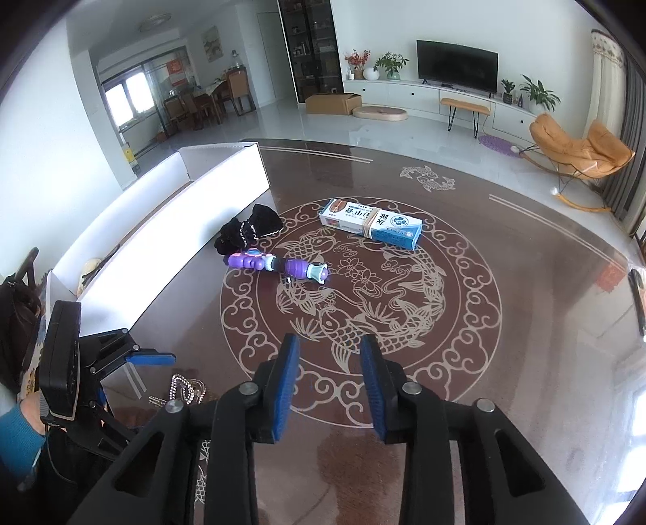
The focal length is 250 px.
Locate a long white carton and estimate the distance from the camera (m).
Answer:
(162, 226), 0.301 m

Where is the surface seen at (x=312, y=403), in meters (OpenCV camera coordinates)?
(-0.014, 0.119, 0.214)

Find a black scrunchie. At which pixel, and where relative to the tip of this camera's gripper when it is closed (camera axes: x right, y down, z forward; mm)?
(248, 232), offset (-113, -100, 212)

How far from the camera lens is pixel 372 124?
2106mm

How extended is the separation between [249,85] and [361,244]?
459.7 centimetres

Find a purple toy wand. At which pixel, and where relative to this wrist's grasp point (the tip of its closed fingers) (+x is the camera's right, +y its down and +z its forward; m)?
(279, 265), offset (-0.060, -0.052, 0.177)

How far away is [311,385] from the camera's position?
0.23 metres

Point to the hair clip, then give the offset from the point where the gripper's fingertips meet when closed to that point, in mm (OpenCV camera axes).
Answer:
[186,390], offset (-162, 92, 102)

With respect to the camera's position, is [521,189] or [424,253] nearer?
[424,253]

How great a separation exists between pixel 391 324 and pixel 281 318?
123 millimetres

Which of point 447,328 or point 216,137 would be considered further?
point 216,137

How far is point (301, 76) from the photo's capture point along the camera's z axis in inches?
102.88

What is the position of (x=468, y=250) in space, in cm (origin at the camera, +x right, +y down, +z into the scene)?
(19.5, -3.7, 30.3)

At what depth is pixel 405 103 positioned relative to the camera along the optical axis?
214.2 centimetres

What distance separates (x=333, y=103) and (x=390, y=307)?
2907 millimetres

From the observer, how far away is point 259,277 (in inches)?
12.68

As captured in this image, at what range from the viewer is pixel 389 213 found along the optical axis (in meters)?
0.33

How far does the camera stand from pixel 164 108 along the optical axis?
336.2 cm

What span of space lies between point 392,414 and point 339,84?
345.1 centimetres

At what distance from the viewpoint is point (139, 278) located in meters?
0.29

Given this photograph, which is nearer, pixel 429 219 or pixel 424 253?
pixel 424 253
